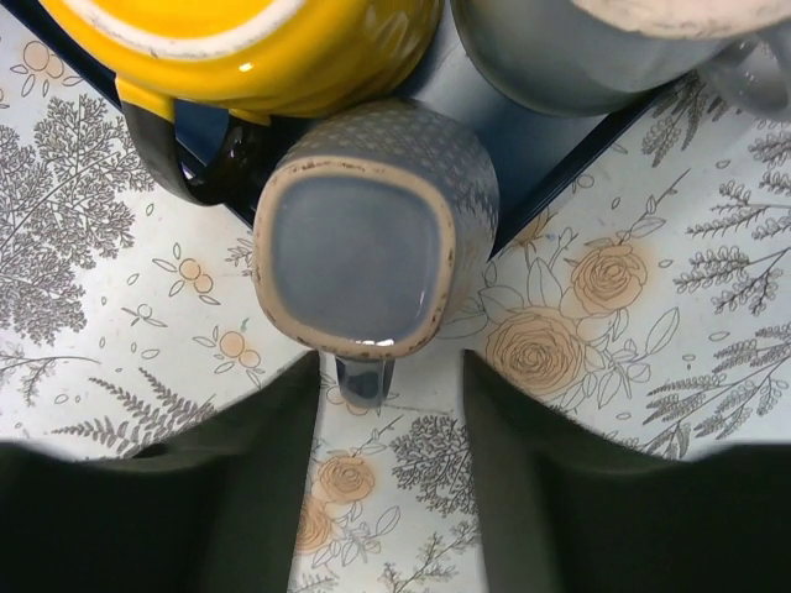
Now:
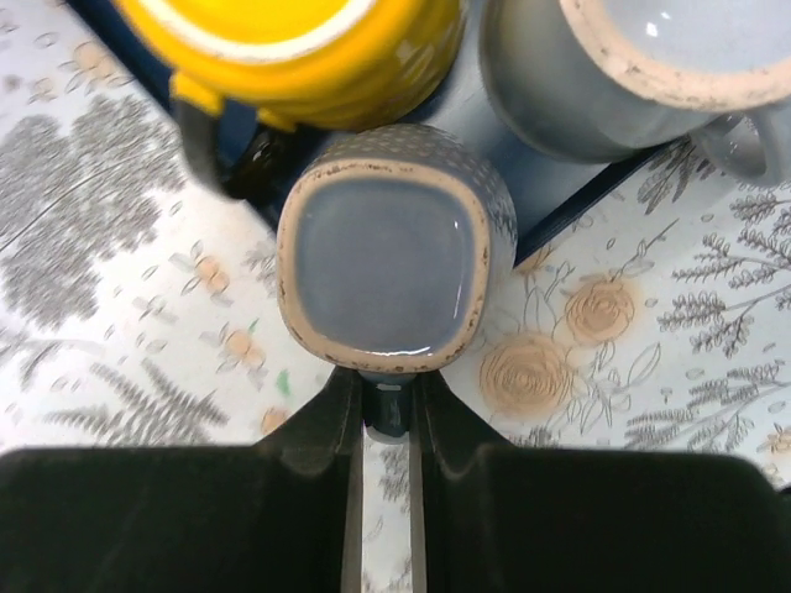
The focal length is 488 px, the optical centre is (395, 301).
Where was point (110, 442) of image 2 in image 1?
[119, 452]
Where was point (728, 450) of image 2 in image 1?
[761, 414]
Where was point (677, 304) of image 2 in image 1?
[695, 263]
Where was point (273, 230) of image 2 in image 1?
[251, 224]
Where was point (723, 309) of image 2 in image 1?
[747, 264]
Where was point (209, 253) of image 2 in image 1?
[189, 255]
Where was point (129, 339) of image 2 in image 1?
[122, 348]
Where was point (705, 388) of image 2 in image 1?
[731, 351]
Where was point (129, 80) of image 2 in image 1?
[82, 78]
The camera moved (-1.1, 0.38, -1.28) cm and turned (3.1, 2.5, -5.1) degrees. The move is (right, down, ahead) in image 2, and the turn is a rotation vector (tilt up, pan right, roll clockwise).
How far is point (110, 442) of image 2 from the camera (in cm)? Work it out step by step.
In image 1: (119, 452)
Lens distortion: small
Corrected for the turn = (119, 452) rotated by (-3.1, -2.5, 5.1) degrees = (71, 459)
Shift in x = 71 - 110 = -39 px
Pixels from centre = 71 - 395 = -324 px
Depth = (focal length · move right - pixels from centre · move ahead) / shift = (488 · (-1.1) - (-324) · (-1.28)) / (-39) = (-536.8 - 414.72) / (-39) = -951.52 / (-39) = 24.4 cm
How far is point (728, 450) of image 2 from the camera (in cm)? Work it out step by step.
In image 1: (761, 414)
Lens distortion: small
Corrected for the turn = (761, 414) rotated by (-3.1, -2.5, 5.1) degrees = (722, 469)
Shift in y = 469 - 450 = 19 px
Pixels from centre = 469 - 301 = 168 px
Depth = (focal length · move down - pixels from centre · move ahead) / shift = (488 · 0.38 - 168 · (-1.28)) / 19 = (185.44 - (-215.04)) / 19 = 400.48 / 19 = 21.1 cm
